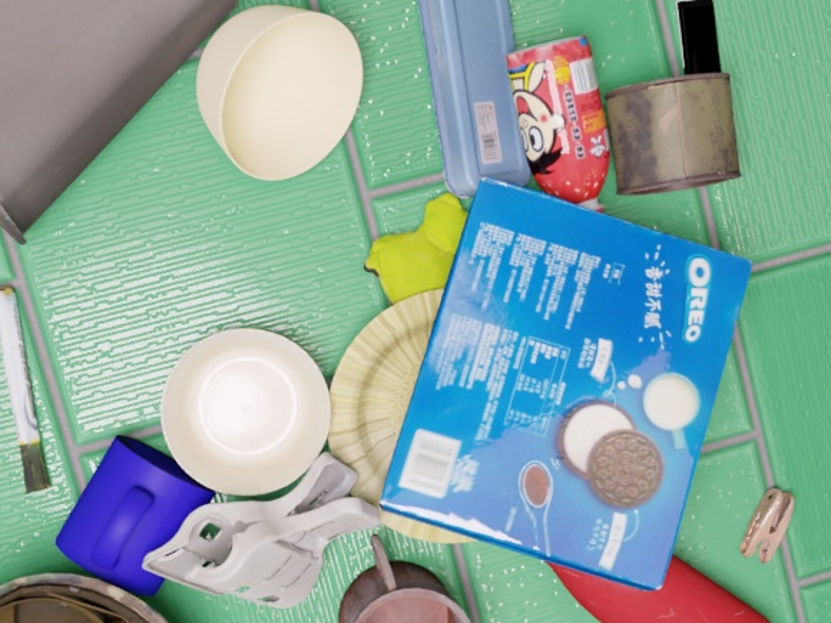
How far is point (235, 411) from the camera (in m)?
0.894
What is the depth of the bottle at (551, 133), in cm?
93.3
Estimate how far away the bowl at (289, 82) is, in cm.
89.7
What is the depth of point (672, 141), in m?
0.904
